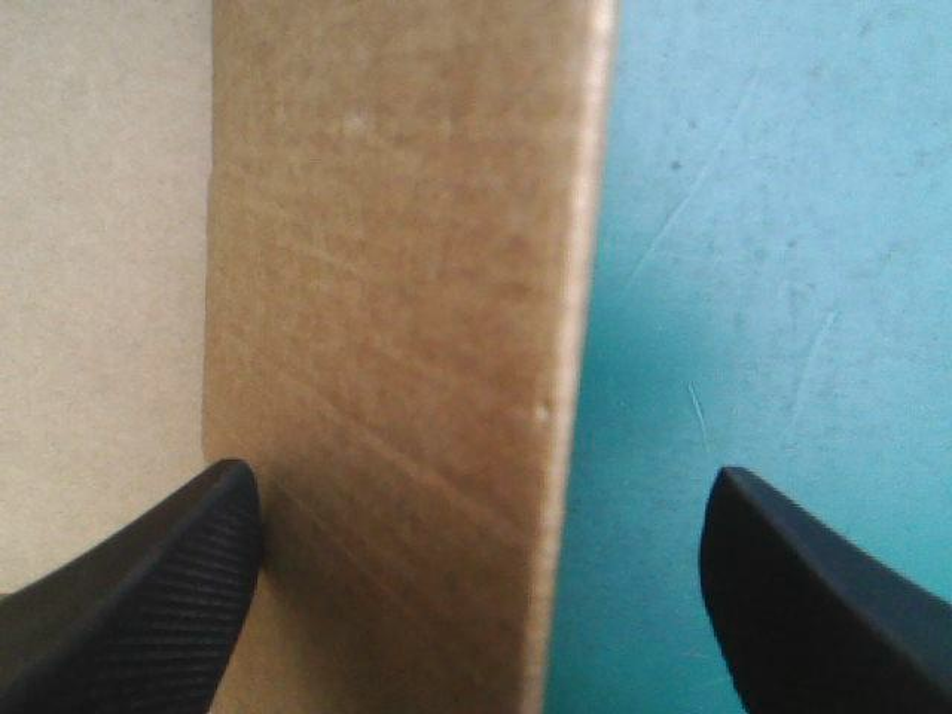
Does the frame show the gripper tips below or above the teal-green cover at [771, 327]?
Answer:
In the frame, the gripper tips are below the teal-green cover at [771, 327].
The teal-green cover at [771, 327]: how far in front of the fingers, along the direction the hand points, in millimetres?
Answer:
The forward offset of the teal-green cover at [771, 327] from the gripper's fingertips along the gripper's pointing direction is 55 mm.
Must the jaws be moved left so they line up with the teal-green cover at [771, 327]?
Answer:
nope
